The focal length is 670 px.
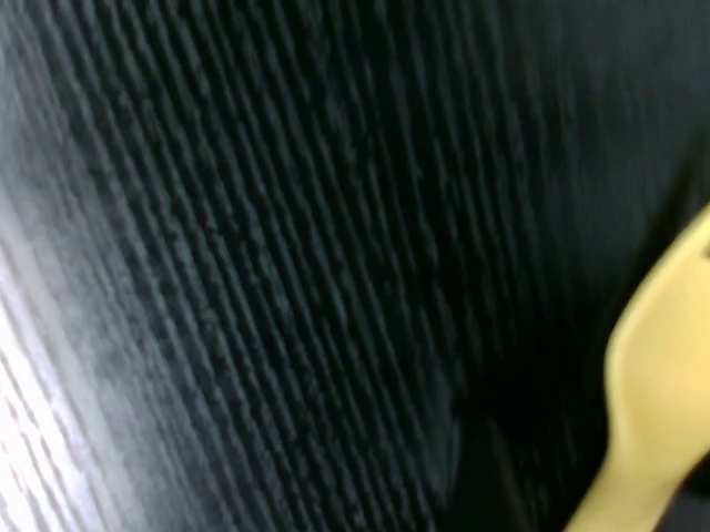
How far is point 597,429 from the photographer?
4.94 inches

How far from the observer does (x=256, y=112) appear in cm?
11.1

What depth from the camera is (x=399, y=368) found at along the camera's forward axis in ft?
0.40

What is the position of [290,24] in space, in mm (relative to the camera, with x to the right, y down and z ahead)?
(-10, -41, 108)

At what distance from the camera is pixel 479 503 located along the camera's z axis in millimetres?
84

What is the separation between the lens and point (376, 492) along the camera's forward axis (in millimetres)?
129

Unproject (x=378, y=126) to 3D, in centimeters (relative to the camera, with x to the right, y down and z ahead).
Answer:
(0.4, -2.6, 11.2)

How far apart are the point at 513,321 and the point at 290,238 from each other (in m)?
0.04

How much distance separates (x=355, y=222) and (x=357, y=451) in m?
0.04

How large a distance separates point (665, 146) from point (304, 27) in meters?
0.07

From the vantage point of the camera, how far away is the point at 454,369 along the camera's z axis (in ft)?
0.40

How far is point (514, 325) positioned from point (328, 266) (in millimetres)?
35

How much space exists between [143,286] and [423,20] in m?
0.07

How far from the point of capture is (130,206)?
0.11 m

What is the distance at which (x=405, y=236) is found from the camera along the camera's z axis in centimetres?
11.7

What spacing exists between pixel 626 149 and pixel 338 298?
56 mm

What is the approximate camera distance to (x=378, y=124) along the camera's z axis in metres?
0.11

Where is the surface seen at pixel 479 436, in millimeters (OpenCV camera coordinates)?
(19, 24, 103)
